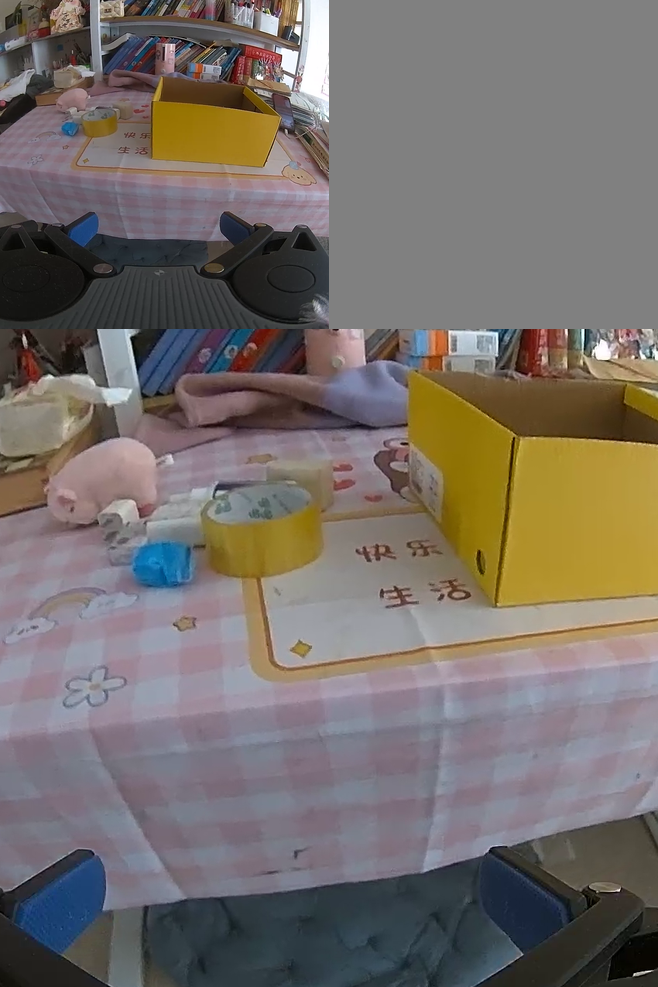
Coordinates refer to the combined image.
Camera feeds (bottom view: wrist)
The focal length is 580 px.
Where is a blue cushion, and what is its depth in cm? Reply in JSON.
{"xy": [316, 947], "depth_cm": 87.3}
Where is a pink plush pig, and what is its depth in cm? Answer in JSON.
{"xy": [107, 479], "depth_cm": 47.7}
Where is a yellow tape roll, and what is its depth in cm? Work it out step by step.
Location: (263, 530)
Edge pixels: (203, 538), (322, 521)
Span in pixels = √((322 − 203)² + (538 − 521)²) = 120 px
Actual span ≈ 8.7 cm
Distance from the camera = focal length × actual span / span in pixels = 580 × 8.7 / 120 = 42.0 cm
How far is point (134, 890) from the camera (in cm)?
42.6
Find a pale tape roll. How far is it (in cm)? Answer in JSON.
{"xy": [304, 479], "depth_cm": 46.3}
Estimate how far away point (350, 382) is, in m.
0.63
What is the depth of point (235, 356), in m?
0.74
